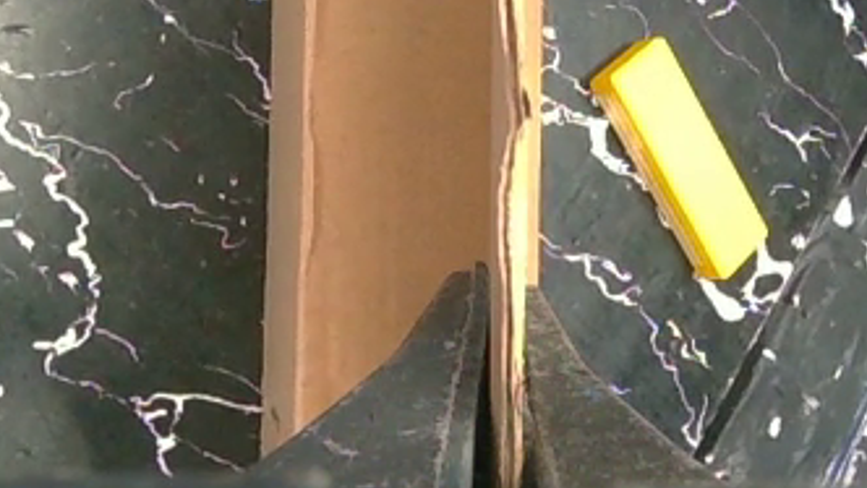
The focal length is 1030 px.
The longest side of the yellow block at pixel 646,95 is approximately 8.9cm.
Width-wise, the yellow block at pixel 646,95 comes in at 3.1cm.
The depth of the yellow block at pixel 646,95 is 35.5cm.
